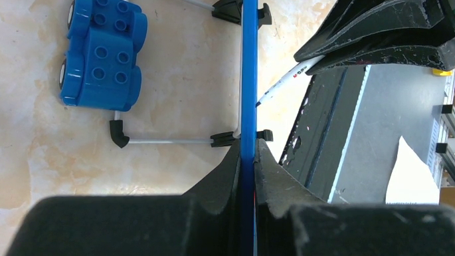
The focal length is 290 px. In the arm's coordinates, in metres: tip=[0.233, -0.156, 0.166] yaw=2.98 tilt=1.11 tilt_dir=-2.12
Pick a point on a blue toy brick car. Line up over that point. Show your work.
Blue toy brick car: pixel (100, 78)
Going straight down, the gripper lands at: (149, 143)
Gap right in the image ≈ -0.052 m
Gap up in the image ≈ 0.048 m
Image right, in the arm's axes = (cos(yaw), sin(yaw)) = (cos(2.98), sin(2.98)) = (-0.987, 0.161)
Image up, in the arm's axes = (-sin(yaw), cos(yaw)) = (-0.161, -0.987)
Move = gap right × image right + gap up × image up = -0.052 × (-0.987, 0.161) + 0.048 × (-0.161, -0.987) = (0.044, -0.056) m
Goal = tip + move = (0.233, -0.156) + (0.044, -0.056) = (0.277, -0.212) m
Length of the move = √(0.044² + (-0.056)²) = 0.071 m
Lined up already (within 0.02 m)? 0.071 ≥ 0.02, so no
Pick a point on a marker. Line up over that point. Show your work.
Marker: pixel (305, 65)
Going straight down, the gripper lands at: (149, 143)
Gap right in the image ≈ 0.100 m
Gap up in the image ≈ 0.070 m
Image right, in the arm's axes = (cos(yaw), sin(yaw)) = (cos(2.98), sin(2.98)) = (-0.987, 0.161)
Image up, in the arm's axes = (-sin(yaw), cos(yaw)) = (-0.161, -0.987)
Move = gap right × image right + gap up × image up = 0.100 × (-0.987, 0.161) + 0.070 × (-0.161, -0.987) = (-0.110, -0.053) m
Goal = tip + move = (0.233, -0.156) + (-0.110, -0.053) = (0.123, -0.209) m
Length of the move = √((-0.110)² + (-0.053)²) = 0.122 m
Lined up already (within 0.02 m)? 0.122 ≥ 0.02, so no
